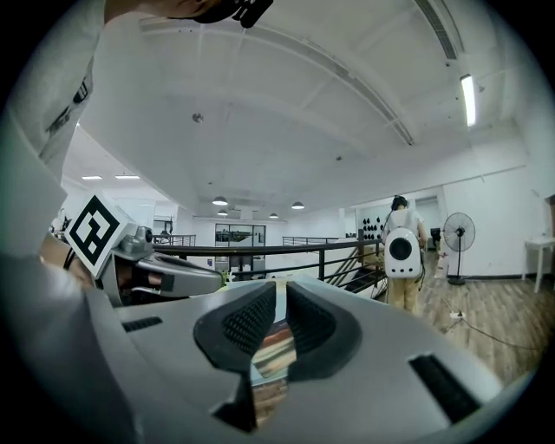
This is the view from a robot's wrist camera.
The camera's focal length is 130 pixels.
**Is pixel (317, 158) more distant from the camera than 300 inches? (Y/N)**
N

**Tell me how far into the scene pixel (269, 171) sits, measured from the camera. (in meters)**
4.72 meters

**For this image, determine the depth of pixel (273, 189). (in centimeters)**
631 centimeters

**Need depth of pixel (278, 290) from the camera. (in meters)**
0.76 meters

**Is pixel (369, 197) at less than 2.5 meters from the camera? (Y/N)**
N

